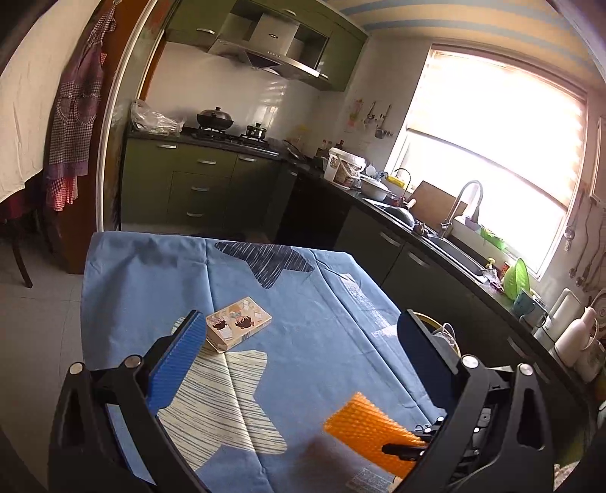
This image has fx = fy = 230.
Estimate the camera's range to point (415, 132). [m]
Its depth is about 1.520 m.
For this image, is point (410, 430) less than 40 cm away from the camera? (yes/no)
Yes.
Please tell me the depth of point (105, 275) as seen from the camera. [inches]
Its depth is about 11.7 in.
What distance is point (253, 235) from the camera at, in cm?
That's 214.5 cm.
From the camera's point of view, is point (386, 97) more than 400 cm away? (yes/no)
No.
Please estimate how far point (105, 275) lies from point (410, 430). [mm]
I'd say 554 mm.
